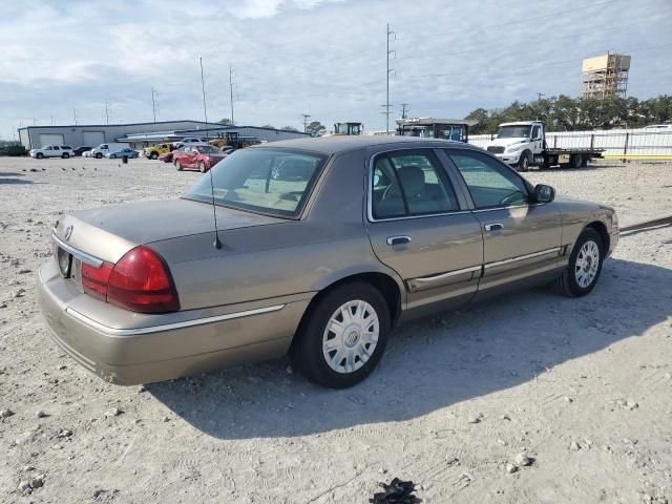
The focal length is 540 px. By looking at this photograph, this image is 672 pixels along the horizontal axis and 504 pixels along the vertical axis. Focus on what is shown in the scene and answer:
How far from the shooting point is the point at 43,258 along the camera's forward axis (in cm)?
675

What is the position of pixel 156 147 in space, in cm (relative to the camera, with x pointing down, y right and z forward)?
(-1019, -1746, 5231)

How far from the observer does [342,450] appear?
2832 mm

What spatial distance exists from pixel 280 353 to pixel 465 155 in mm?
2210

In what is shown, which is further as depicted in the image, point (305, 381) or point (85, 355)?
point (305, 381)

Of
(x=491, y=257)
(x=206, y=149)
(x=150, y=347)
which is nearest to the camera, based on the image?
(x=150, y=347)

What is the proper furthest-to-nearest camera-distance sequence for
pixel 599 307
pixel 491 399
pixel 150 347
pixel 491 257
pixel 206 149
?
1. pixel 206 149
2. pixel 599 307
3. pixel 491 257
4. pixel 491 399
5. pixel 150 347

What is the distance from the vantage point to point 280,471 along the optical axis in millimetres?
2662

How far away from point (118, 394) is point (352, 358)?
1503 mm

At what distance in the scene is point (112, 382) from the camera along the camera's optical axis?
9.22 ft

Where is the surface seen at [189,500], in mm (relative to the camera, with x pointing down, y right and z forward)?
(1137, -671, 2455)

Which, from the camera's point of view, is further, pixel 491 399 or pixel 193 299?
pixel 491 399

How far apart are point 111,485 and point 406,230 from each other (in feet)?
7.43

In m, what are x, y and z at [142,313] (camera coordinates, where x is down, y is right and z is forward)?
(0.31, -0.98, 2.71)

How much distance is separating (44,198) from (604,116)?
7076cm

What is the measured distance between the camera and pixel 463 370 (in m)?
3.76

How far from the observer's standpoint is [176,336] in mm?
2746

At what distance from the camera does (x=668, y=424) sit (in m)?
3.05

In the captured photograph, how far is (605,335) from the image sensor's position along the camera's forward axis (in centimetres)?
433

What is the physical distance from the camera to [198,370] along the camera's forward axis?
2.94 m

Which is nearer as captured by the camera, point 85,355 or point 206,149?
point 85,355

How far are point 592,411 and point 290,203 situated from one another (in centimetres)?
222

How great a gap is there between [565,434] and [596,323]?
75.4 inches
